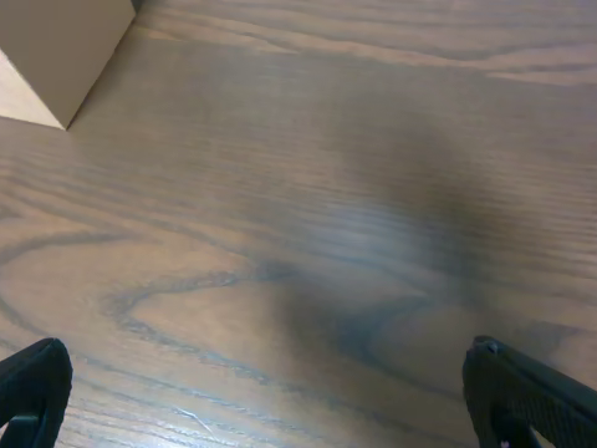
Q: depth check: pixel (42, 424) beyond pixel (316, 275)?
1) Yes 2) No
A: 2) No
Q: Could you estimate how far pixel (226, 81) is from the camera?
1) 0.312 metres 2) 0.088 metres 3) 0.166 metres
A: 1) 0.312 metres
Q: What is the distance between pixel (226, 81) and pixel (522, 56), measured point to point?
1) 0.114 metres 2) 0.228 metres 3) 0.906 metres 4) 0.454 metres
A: 2) 0.228 metres
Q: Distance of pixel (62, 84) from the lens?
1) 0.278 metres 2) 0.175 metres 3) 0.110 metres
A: 1) 0.278 metres
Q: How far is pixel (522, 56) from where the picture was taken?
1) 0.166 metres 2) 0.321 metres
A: 2) 0.321 metres
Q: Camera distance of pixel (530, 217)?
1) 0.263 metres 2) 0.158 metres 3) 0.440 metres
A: 1) 0.263 metres
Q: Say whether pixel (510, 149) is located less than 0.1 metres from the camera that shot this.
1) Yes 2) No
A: 2) No
